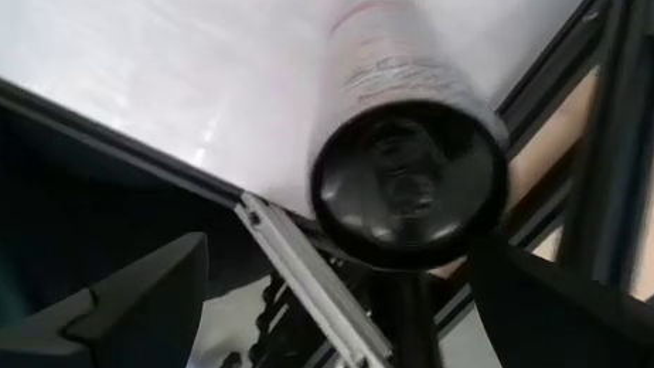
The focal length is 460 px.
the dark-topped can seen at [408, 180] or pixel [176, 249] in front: pixel [176, 249]
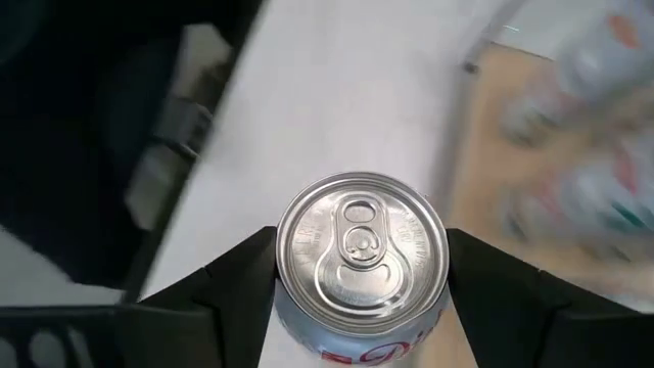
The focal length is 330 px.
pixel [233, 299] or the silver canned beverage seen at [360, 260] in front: pixel [233, 299]
